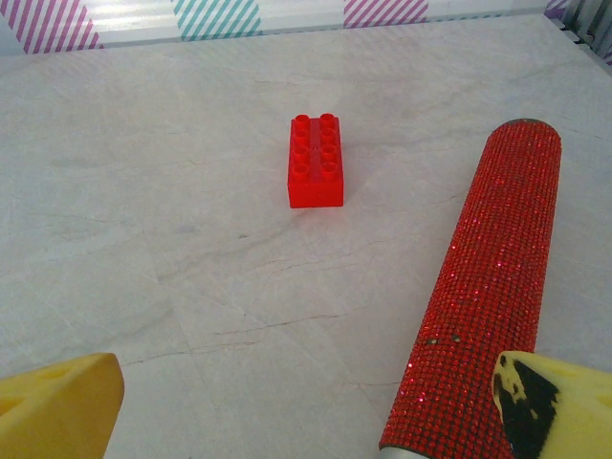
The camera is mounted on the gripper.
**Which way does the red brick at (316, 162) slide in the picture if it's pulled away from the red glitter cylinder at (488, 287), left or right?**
Left

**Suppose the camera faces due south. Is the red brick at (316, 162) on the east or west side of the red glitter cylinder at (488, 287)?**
East

